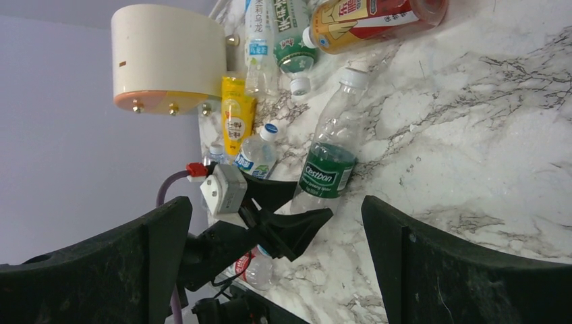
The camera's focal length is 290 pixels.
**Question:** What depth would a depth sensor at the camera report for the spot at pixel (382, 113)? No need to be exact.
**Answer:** 368 mm

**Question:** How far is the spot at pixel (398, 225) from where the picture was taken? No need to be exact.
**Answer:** 101 mm

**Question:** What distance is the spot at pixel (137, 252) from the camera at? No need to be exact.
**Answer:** 95 mm

